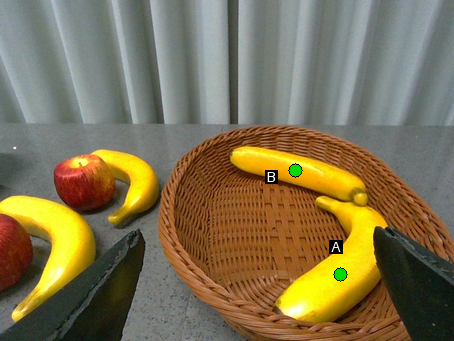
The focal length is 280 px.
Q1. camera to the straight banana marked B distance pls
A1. 373 millimeters.

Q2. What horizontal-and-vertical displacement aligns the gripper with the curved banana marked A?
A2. Right: 79 millimeters / down: 106 millimeters.

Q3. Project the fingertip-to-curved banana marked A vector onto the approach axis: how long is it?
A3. 73 millimeters.

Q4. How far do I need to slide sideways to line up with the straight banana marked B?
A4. Right: 81 millimeters.

